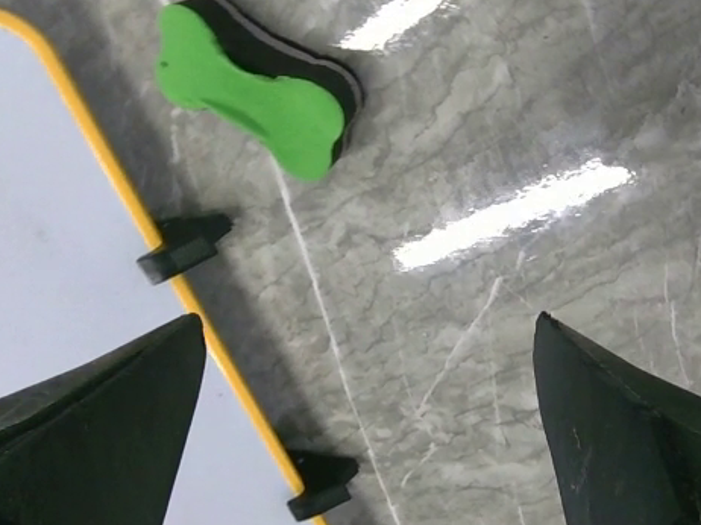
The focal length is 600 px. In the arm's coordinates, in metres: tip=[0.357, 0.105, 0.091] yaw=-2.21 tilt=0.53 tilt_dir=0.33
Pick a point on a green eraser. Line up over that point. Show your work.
Green eraser: at (292, 96)
Going straight down, the gripper lands at: (470, 199)
Gap right in the image: about -0.055 m
Gap up in the image: about 0.035 m
Image right, in the arm's axes = (cos(yaw), sin(yaw)) = (cos(-2.21), sin(-2.21)) = (-0.597, -0.803)
Image up, in the arm's axes = (-sin(yaw), cos(yaw)) = (0.803, -0.597)
Move = gap right * image right + gap up * image up = -0.055 * (-0.597, -0.803) + 0.035 * (0.803, -0.597) = (0.061, 0.023) m
New position = tip + move = (0.357, 0.105) + (0.061, 0.023) = (0.418, 0.128) m
Distance to move = sqrt(0.061^2 + 0.023^2) = 0.065 m
Lined up already (within 0.02 m)? 0.065 >= 0.02, so no
